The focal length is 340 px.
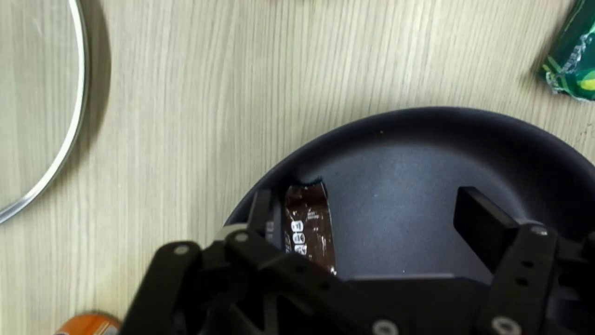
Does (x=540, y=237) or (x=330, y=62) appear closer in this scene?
(x=540, y=237)

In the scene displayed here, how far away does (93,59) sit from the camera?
231 millimetres

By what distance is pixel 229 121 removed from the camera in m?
0.241

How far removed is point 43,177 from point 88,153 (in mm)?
31

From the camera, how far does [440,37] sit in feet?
0.765

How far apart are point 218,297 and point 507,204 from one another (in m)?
0.232

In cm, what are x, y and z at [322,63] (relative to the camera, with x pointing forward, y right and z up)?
(23.5, 1.5, 6.9)

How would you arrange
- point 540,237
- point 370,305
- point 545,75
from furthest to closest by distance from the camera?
point 545,75
point 540,237
point 370,305

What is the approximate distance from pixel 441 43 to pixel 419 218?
0.416ft

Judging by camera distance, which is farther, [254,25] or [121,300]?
[121,300]

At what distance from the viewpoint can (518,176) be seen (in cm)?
24.0

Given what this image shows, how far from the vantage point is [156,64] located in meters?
0.232

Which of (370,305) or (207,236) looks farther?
(207,236)

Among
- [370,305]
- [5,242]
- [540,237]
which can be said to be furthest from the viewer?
[5,242]

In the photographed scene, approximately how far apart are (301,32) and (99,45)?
0.137 m

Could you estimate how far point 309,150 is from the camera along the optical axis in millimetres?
187

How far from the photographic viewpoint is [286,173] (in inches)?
7.66

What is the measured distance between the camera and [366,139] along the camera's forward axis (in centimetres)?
23.7

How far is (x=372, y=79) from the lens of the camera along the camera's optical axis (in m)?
0.238

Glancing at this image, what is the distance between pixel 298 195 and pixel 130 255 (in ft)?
0.458

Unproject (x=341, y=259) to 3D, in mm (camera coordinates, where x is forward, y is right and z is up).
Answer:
(262, 32, -74)

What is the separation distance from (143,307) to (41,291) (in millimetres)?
254

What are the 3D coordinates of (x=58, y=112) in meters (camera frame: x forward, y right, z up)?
(0.237, -0.169, 0.036)
